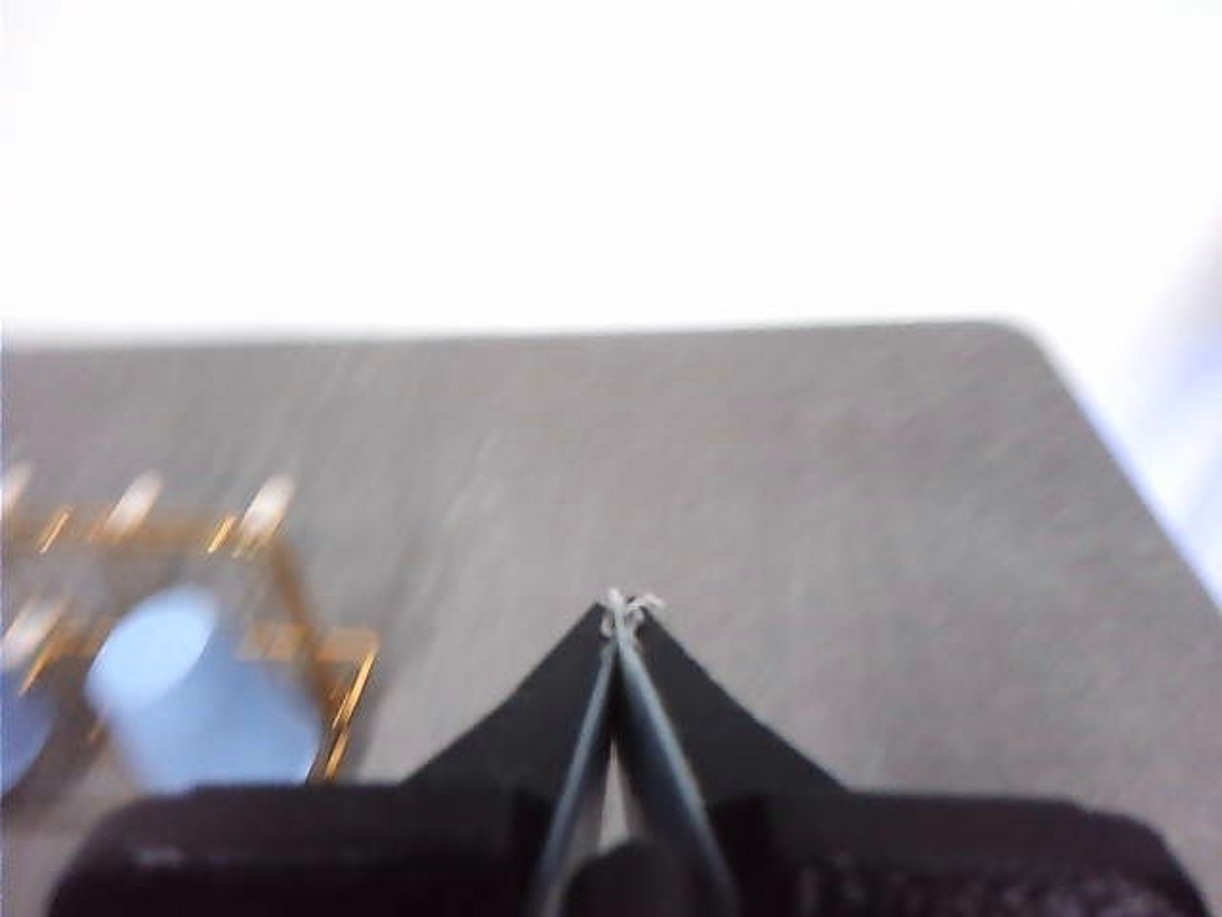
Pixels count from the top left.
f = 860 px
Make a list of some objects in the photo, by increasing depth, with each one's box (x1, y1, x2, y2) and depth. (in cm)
blue cup: [86, 586, 323, 791], 39.9 cm
blue cup: [0, 669, 53, 793], 46.3 cm
gold metal cup rack: [0, 466, 380, 781], 57.1 cm

